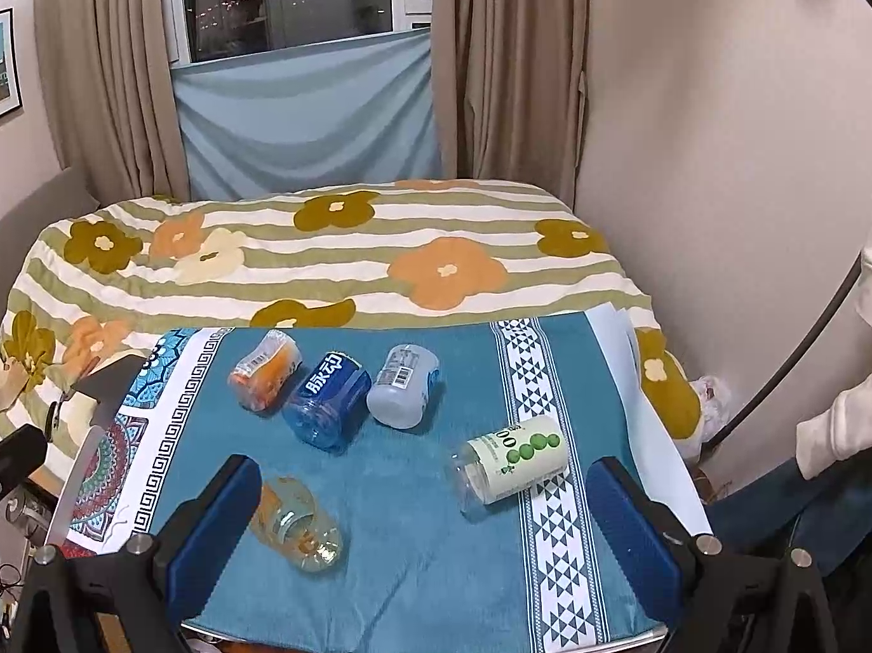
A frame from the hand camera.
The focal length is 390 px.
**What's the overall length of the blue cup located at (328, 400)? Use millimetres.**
Roughly 106 mm.

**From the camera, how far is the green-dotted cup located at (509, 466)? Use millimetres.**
Roughly 322 mm.

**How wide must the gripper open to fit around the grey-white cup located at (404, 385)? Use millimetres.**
Roughly 58 mm.

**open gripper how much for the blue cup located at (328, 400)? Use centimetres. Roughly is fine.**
Roughly 7 cm.

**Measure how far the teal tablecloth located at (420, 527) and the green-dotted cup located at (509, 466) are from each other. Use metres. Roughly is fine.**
Roughly 0.10 m.

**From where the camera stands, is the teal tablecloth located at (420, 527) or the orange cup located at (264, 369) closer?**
The teal tablecloth.

